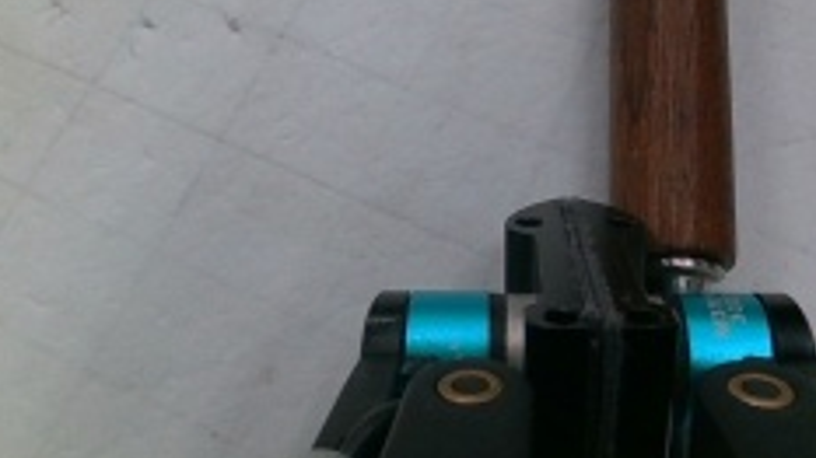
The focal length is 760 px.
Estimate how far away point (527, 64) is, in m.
0.12
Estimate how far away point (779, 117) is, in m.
0.12
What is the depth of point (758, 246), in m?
0.12
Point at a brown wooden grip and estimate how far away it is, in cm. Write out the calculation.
Location: (670, 75)
Endpoints: (614, 40), (726, 40)
Apparent span = 726 - 614 = 112 px
Physical span: about 1.7 cm
Distance from the camera = focal length * physical span / apparent span = 760 * 1.7 / 112 = 11.5 cm
